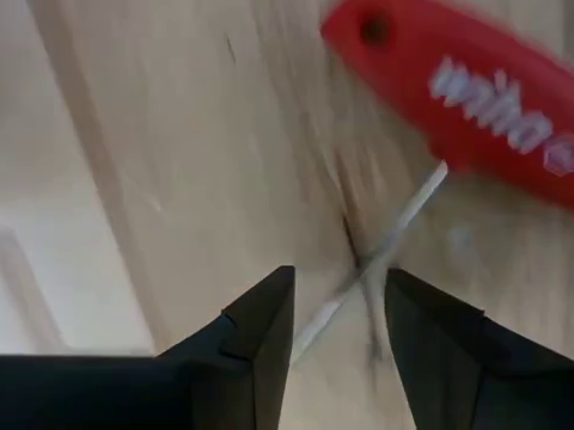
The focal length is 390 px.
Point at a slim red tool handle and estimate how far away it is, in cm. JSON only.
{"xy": [521, 126], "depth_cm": 7.5}
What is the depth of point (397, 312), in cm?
9.3
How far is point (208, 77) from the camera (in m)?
0.10
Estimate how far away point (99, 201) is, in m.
0.12
